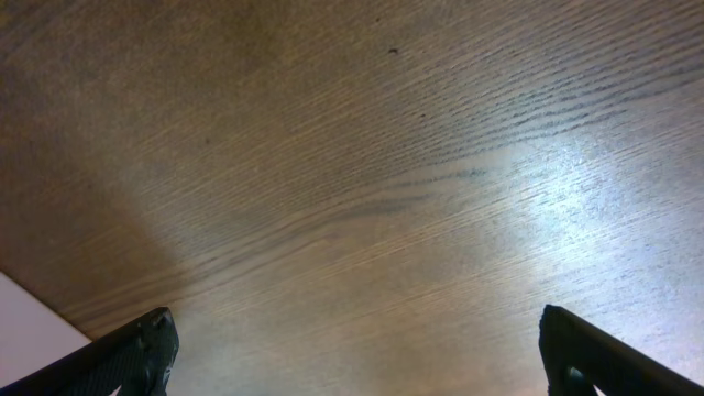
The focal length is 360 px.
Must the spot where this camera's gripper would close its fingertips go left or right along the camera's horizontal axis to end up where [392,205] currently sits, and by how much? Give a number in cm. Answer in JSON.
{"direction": "right", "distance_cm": 2.6}

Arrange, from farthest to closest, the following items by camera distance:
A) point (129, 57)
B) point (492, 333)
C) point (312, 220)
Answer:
point (492, 333) → point (312, 220) → point (129, 57)

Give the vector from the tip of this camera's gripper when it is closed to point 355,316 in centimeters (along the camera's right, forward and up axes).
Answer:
(0.5, 16.7, -5.3)

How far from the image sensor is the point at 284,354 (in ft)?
0.935

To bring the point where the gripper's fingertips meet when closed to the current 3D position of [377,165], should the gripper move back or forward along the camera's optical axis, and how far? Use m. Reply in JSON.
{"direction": "forward", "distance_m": 0.108}

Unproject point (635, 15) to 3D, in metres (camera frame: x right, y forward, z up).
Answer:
(0.133, 0.164, 0.084)

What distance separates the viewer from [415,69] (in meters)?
0.177

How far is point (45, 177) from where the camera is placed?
208 mm

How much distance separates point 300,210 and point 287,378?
6.66 inches

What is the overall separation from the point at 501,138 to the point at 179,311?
248mm

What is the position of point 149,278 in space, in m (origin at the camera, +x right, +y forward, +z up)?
(-0.139, 0.246, -0.057)

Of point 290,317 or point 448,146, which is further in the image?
point 290,317

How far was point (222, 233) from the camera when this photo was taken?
8.93 inches

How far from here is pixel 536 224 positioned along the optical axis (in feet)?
0.729

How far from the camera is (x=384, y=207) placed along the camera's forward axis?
0.710ft

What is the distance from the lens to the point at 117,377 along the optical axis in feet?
0.236

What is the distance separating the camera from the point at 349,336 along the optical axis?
0.273 metres

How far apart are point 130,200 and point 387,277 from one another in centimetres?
17.0

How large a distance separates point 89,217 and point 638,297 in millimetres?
375

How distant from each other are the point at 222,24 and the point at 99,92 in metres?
0.076

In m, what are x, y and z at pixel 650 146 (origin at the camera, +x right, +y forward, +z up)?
(0.167, 0.196, 0.028)

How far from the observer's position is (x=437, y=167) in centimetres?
20.3

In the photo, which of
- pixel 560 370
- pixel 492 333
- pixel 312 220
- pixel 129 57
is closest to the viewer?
pixel 560 370

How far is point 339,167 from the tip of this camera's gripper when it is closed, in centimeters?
12.0

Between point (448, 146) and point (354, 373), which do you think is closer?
point (448, 146)

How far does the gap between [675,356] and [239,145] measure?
36.8 cm

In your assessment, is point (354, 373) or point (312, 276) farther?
point (354, 373)
